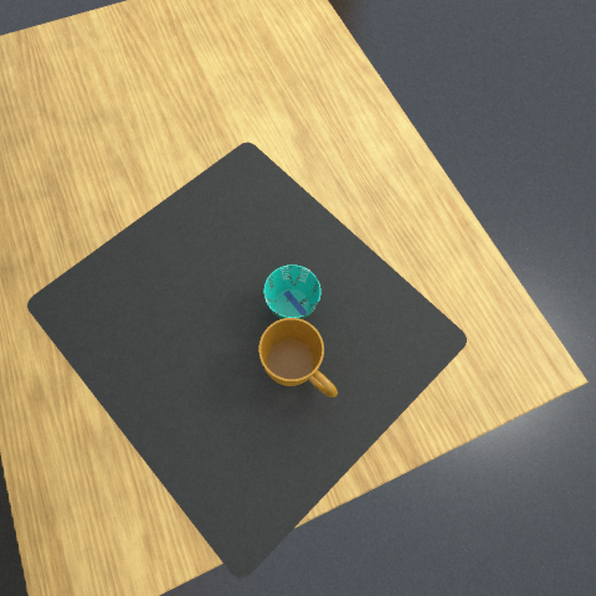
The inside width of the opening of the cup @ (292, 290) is 3 in.
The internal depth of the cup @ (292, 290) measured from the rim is 2 in.
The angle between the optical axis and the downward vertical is 21°.
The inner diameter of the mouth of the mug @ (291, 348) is 3 in.
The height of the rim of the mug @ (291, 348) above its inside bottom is 3 in.
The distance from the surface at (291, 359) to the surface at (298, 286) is 4 in.
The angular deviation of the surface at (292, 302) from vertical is 90°.
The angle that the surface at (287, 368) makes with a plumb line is 90°.
